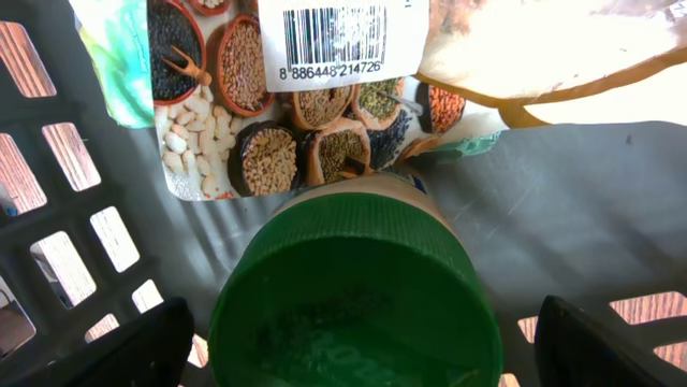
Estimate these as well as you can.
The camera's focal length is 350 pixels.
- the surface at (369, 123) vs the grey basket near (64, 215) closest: the surface at (369, 123)
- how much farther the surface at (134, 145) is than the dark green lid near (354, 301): 75 mm
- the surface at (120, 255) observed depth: 140 mm
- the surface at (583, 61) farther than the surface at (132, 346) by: 31 mm
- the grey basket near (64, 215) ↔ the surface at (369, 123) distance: 113 mm
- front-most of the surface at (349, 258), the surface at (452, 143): the surface at (349, 258)
